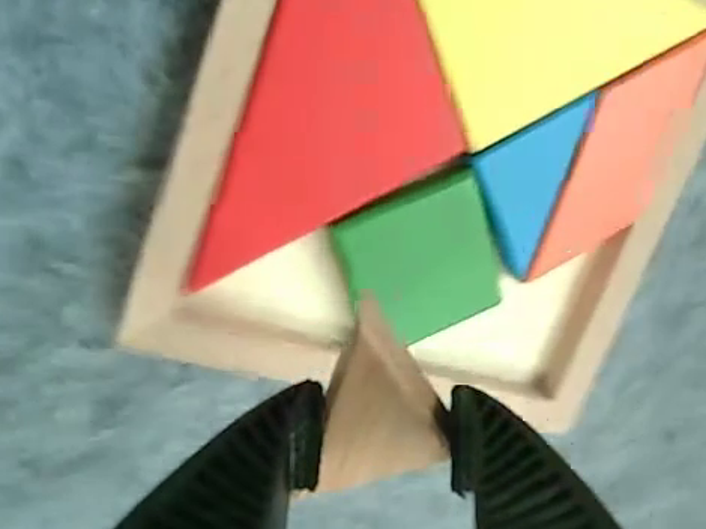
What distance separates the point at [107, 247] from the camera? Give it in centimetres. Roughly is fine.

15 centimetres.

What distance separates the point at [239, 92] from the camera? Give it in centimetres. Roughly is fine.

14 centimetres.

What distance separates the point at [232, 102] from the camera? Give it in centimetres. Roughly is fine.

14 centimetres.

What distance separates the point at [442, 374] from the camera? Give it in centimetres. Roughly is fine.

17 centimetres.

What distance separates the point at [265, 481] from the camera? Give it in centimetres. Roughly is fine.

10 centimetres.

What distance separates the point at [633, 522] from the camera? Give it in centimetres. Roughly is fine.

22 centimetres.

